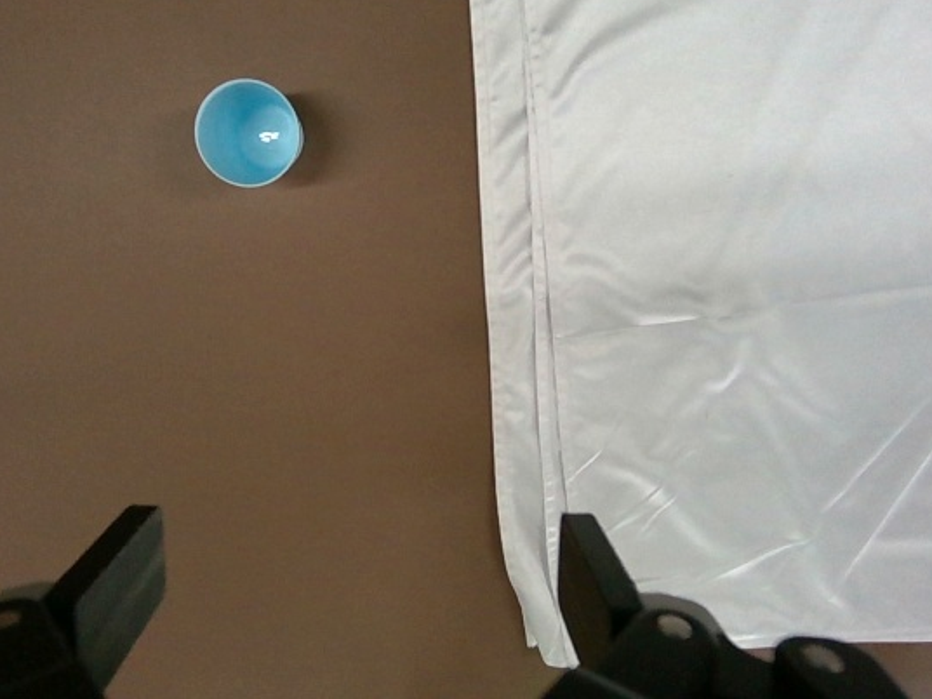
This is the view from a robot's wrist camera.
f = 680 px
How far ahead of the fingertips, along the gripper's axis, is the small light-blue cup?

40.2 centimeters

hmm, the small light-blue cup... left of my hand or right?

left

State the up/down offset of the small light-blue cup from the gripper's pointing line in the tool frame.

up by 16.3 centimeters

